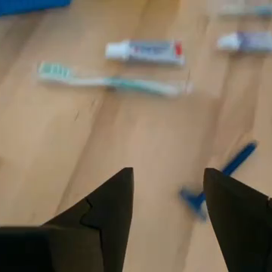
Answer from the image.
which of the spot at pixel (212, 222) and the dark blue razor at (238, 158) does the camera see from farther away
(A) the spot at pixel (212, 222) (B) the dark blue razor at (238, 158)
B

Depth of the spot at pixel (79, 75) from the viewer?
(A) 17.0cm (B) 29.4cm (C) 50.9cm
B

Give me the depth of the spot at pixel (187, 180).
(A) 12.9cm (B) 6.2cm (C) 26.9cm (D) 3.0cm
C

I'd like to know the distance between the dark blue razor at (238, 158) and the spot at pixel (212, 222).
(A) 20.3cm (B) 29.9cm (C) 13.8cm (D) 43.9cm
A

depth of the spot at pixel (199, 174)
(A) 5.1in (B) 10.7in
B

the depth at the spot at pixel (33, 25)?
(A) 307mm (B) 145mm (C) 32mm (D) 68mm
A

